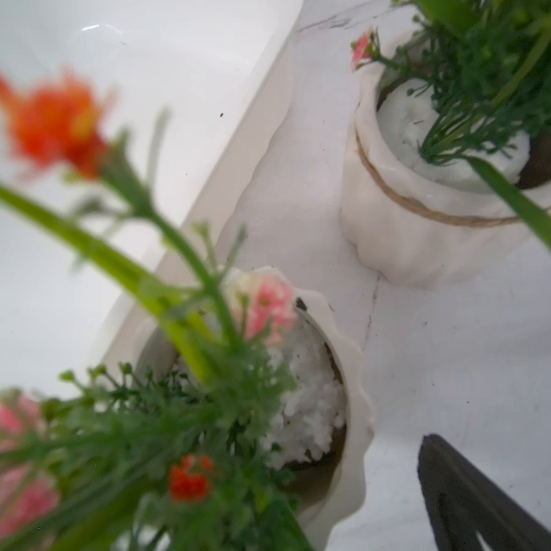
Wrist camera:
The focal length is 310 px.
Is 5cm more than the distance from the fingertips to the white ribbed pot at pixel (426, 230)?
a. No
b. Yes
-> a
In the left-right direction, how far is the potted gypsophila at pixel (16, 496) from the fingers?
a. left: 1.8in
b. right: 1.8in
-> a
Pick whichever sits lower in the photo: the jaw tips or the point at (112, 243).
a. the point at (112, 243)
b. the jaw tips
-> b
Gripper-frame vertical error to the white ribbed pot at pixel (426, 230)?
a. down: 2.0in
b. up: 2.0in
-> b
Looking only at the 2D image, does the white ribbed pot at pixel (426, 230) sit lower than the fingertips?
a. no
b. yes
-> a
